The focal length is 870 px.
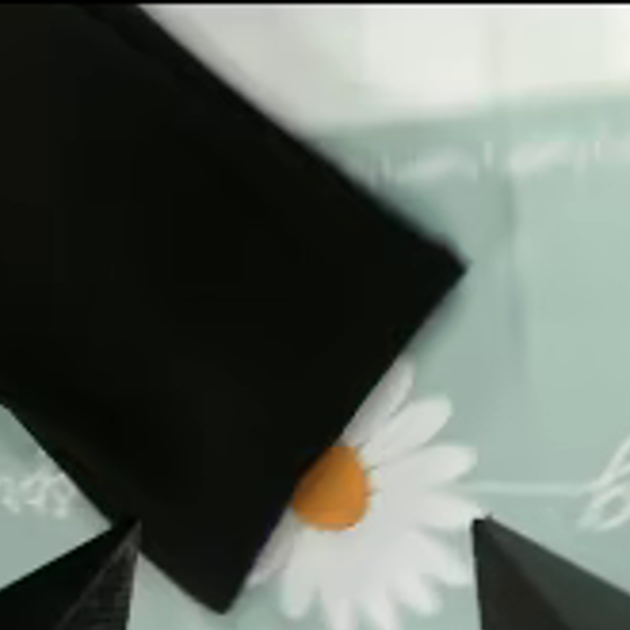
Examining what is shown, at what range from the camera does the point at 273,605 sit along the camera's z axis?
14.37 inches

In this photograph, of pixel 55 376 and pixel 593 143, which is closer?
pixel 593 143

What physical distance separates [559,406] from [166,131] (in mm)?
175

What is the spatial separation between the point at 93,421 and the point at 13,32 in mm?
162

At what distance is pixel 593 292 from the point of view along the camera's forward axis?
28.3 cm

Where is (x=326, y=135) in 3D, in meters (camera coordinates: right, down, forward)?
(0.004, -0.064, 0.317)

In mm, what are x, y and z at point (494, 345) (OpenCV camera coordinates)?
(61, 11, 300)

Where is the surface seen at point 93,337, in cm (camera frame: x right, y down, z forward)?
(-9.3, 1.0, 36.7)

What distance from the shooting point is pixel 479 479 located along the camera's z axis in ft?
1.02

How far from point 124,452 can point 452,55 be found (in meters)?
0.21

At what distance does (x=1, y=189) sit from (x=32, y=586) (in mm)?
257

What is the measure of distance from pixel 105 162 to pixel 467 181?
145mm

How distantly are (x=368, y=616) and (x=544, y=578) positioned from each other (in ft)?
0.66

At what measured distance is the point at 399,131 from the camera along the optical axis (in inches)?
12.00

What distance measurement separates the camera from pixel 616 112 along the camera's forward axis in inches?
10.75

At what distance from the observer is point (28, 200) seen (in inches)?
14.42

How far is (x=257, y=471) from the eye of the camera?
13.58 inches

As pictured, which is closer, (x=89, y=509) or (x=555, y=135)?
(x=555, y=135)

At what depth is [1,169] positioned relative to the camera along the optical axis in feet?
1.21

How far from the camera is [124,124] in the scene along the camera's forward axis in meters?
0.34
